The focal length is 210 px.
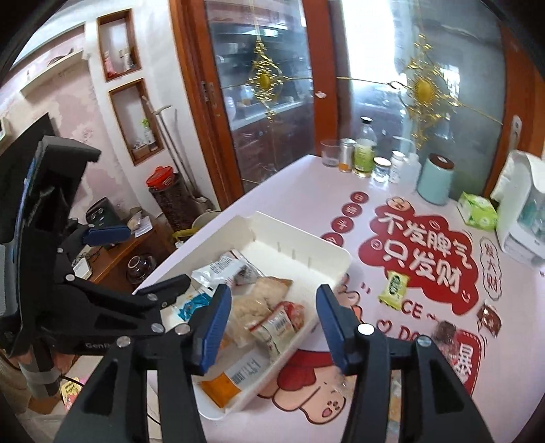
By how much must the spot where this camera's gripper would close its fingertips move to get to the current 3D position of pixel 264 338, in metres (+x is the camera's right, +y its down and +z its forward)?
(-0.013, 0.104, 0.129)

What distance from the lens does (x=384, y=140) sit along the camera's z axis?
58.7 cm

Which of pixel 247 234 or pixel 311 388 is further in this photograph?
pixel 247 234

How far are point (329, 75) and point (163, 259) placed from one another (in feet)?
4.739

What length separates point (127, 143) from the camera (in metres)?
1.101

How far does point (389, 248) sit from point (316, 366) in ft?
0.956

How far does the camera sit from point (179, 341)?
69 mm

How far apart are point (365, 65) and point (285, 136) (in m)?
0.491

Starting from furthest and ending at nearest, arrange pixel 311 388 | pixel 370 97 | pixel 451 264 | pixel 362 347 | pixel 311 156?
pixel 311 156
pixel 370 97
pixel 451 264
pixel 311 388
pixel 362 347

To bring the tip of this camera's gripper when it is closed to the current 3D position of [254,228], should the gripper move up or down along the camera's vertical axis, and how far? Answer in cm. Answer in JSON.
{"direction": "up", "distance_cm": 5.0}

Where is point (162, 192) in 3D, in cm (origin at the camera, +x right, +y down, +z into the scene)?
(-71.5, -27.2, 119.3)

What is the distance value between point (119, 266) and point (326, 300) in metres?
1.401

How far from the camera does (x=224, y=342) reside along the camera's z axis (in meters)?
0.283

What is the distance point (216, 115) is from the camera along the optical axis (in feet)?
3.306

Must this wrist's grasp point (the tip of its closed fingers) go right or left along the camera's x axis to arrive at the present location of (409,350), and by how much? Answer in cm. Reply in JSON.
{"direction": "right", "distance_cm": 5.7}

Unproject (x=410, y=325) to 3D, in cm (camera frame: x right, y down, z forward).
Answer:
(24.0, 15.9, 28.0)

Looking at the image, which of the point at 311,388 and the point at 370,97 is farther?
the point at 370,97

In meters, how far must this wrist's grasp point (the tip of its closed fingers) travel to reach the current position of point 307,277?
0.269

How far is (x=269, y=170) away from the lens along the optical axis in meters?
1.078

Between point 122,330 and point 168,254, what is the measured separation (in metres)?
1.433

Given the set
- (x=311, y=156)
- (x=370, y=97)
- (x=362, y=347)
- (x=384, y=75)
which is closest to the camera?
(x=362, y=347)

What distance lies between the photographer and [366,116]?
579 millimetres

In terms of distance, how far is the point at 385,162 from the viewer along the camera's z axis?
57.4cm

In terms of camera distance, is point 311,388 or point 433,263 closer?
point 311,388

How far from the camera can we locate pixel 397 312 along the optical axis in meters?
0.305

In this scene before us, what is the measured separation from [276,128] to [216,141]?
0.456 metres

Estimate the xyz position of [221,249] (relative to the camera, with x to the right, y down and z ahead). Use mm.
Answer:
(-105, 30, 412)
